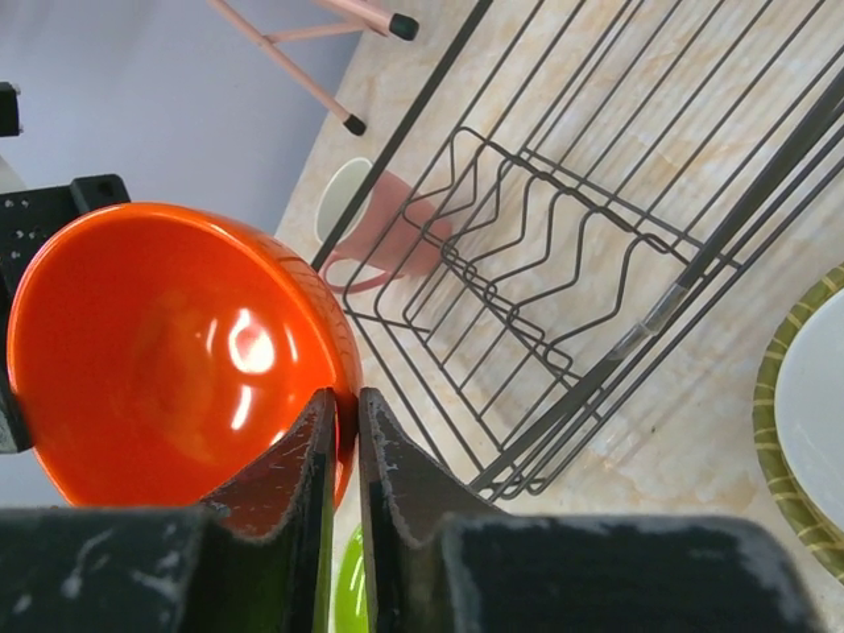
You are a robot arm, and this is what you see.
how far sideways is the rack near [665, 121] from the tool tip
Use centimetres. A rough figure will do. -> right by 21
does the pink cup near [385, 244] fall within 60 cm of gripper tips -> yes
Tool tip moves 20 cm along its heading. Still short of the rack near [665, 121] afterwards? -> yes
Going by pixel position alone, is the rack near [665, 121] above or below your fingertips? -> above
